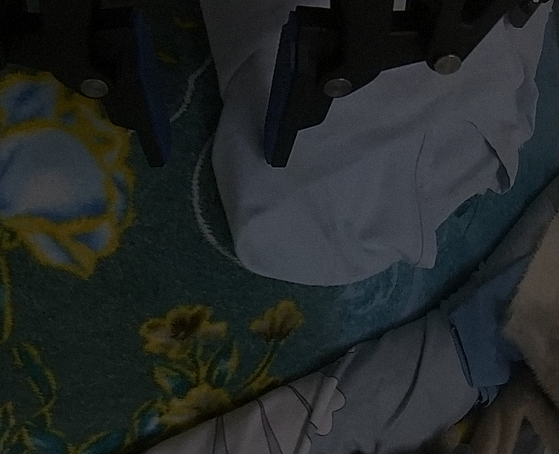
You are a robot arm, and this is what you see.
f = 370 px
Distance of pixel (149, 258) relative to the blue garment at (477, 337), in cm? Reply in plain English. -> ~24.1 centimeters
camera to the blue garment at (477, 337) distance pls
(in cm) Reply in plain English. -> 24.3 centimeters, roughly.
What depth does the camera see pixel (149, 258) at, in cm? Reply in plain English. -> It's about 15.1 centimeters away.
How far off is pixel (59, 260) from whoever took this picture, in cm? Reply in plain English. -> It's 13.0 centimeters away.
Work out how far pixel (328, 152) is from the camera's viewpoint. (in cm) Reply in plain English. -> Estimated at 17.2 centimeters.
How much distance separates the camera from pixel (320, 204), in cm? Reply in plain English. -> 18.0 centimeters or so.
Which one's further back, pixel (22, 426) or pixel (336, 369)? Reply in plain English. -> pixel (336, 369)
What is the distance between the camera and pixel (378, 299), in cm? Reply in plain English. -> Approximately 23.9 centimeters.
